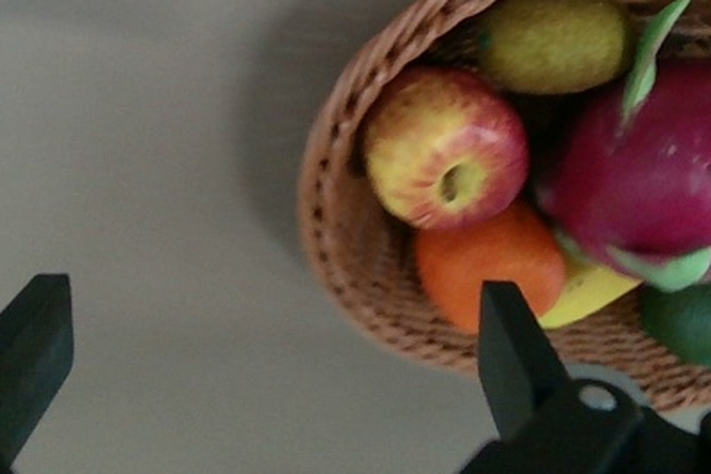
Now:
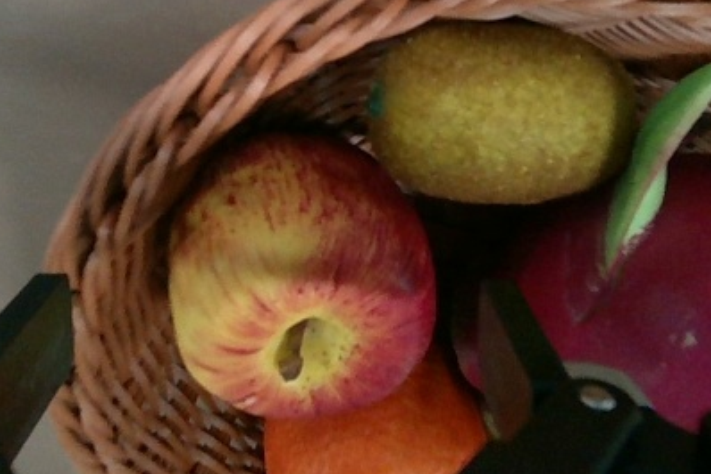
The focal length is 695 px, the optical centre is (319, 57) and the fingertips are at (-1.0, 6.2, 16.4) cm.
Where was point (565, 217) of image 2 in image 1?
[598, 98]
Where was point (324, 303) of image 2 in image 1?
[469, 153]
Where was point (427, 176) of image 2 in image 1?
[520, 78]
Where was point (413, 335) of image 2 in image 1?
[518, 169]
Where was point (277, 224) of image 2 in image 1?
[440, 111]
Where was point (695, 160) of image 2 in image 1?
[672, 59]
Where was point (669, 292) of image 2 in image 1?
[659, 129]
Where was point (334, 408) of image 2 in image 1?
[474, 220]
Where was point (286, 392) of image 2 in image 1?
[446, 210]
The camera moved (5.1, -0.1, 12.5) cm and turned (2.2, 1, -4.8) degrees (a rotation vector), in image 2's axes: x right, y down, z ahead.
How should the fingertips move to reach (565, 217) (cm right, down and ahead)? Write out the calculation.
Same point in image 1: (598, 98)
Lens distortion: small
With the camera's turn undone = (598, 98) rotated by (-2.2, -1, 4.8) degrees = (580, 147)
Parallax in y = 147 - 217 = -70 px
Pixels from centre = 147 - 57 = 90 px
Depth = (focal length × move down - pixels from centre × move ahead) / parallax = (695 × (-0.1) - 90 × 12.5) / (-70) = (-69.5 - 1125) / (-70) = -1194.5 / (-70) = 17.1 cm
Right of the camera = (x - centre x) × depth / focal length = (565 - 319) × 17.1 / 695 = 6.1 cm
Down from the camera = (y - centre y) × depth / focal length = (217 - 57) × 17.1 / 695 = 3.9 cm
Offset = (right, down, depth) - fingertips = (6.1, 3.9, 17.1) - (-1.0, 6.2, 16.4) = (7.1, -2.3, 0.7) cm
Between the fingers? no
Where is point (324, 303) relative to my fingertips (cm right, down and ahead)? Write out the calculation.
Same point in image 1: (469, 153)
Lens distortion: small
With the camera's turn undone = (469, 153) rotated by (-2.2, -1, 4.8) degrees = (448, 192)
Parallax in x = 448 - 324 = 124 px
Pixels from centre = 448 - 319 = 129 px
Depth = (focal length × move right - pixels from centre × move ahead) / parallax = (695 × 5.1 - 129 × 12.5) / 124 = (3544.5 - 1612.5) / 124 = 1932 / 124 = 15.6 cm
Right of the camera = (x - centre x) × depth / focal length = (324 - 319) × 15.6 / 695 = 0.1 cm
Down from the camera = (y - centre y) × depth / focal length = (303 - 57) × 15.6 / 695 = 5.5 cm
Offset = (right, down, depth) - fingertips = (0.1, 5.5, 15.6) - (-1.0, 6.2, 16.4) = (1.1, -0.7, -0.8) cm
Between the fingers? yes
